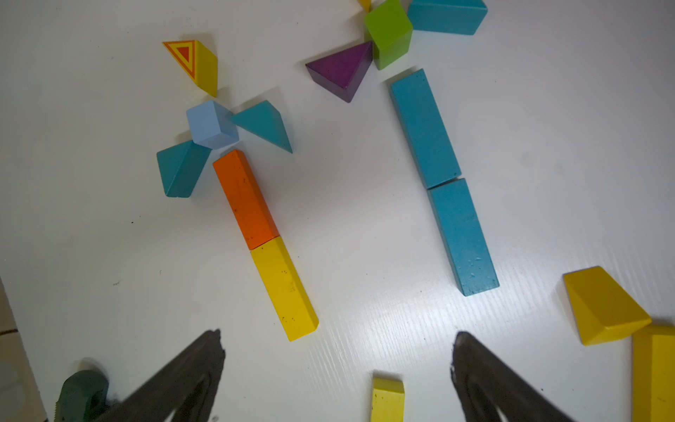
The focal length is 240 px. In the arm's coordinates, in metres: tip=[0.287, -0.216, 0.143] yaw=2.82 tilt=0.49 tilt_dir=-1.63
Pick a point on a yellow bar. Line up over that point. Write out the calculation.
Yellow bar: pixel (272, 261)
Spot straight below the gripper: (356, 267)
Error right in the picture: about -0.078 m
Error up in the picture: about 0.007 m
Picture right, in the arm's axes = (cos(yaw), sin(yaw)) = (cos(2.82), sin(2.82)) = (-0.949, 0.316)
Picture up, in the arm's axes = (-sin(yaw), cos(yaw)) = (-0.316, -0.949)
Move = error right * picture right + error up * picture up = -0.078 * (-0.949, 0.316) + 0.007 * (-0.316, -0.949) = (0.072, -0.031) m
New position = tip + move = (0.287, -0.216) + (0.072, -0.031) = (0.359, -0.247) m
Distance to move = sqrt(0.072^2 + (-0.031)^2) = 0.078 m
Lined up before the move (within 0.02 m)? 0.078 >= 0.02, so no
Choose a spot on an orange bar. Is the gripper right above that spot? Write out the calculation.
Orange bar: pixel (233, 169)
Spot straight below the gripper: (356, 267)
Error right in the picture: about -0.117 m
Error up in the picture: about 0.090 m
Picture right, in the arm's axes = (cos(yaw), sin(yaw)) = (cos(2.82), sin(2.82)) = (-0.949, 0.316)
Picture up, in the arm's axes = (-sin(yaw), cos(yaw)) = (-0.316, -0.949)
Move = error right * picture right + error up * picture up = -0.117 * (-0.949, 0.316) + 0.090 * (-0.316, -0.949) = (0.083, -0.122) m
New position = tip + move = (0.287, -0.216) + (0.083, -0.122) = (0.370, -0.338) m
Distance to move = sqrt(0.083^2 + (-0.122)^2) = 0.148 m
Lined up (within 0.02 m)? 0.148 >= 0.02, so no
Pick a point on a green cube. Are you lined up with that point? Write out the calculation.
Green cube: pixel (387, 22)
Spot straight below the gripper: (356, 267)
Error right in the picture: about 0.029 m
Error up in the picture: about 0.189 m
Picture right, in the arm's axes = (cos(yaw), sin(yaw)) = (cos(2.82), sin(2.82)) = (-0.949, 0.316)
Picture up, in the arm's axes = (-sin(yaw), cos(yaw)) = (-0.316, -0.949)
Move = error right * picture right + error up * picture up = 0.029 * (-0.949, 0.316) + 0.189 * (-0.316, -0.949) = (-0.087, -0.170) m
New position = tip + move = (0.287, -0.216) + (-0.087, -0.170) = (0.200, -0.386) m
Distance to move = sqrt((-0.087)^2 + (-0.170)^2) = 0.191 m
Lined up (within 0.02 m)? 0.191 >= 0.02, so no
